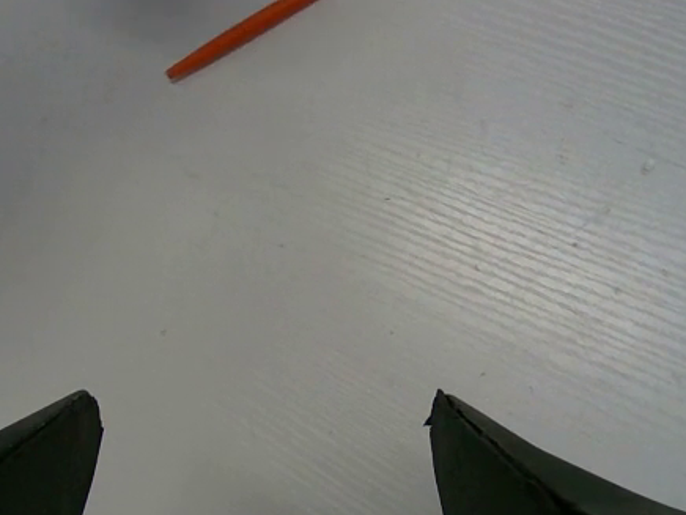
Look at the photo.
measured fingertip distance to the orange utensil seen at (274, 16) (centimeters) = 22.4
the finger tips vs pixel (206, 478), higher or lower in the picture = higher
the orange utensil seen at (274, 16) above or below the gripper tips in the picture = above
